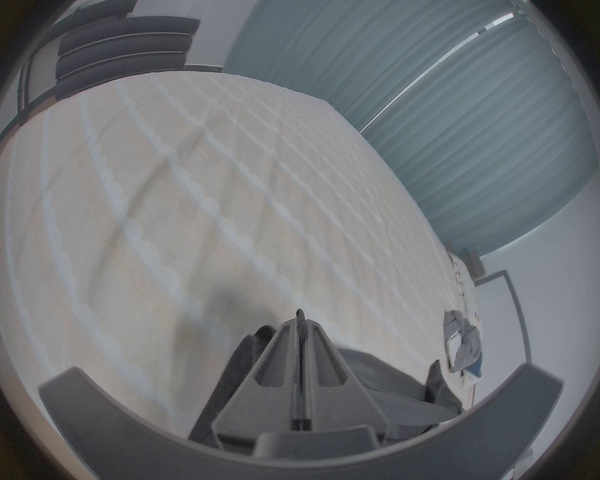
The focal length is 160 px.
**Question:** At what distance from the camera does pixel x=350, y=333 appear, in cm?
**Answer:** 19 centimeters

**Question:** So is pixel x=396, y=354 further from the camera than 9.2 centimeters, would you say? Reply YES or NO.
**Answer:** YES

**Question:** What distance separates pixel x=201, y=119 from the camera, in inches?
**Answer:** 8 inches

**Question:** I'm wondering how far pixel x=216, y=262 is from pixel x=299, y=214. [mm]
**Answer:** 131 millimeters

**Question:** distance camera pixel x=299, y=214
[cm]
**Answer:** 23 centimeters

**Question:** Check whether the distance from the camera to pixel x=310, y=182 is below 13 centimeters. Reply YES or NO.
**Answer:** NO

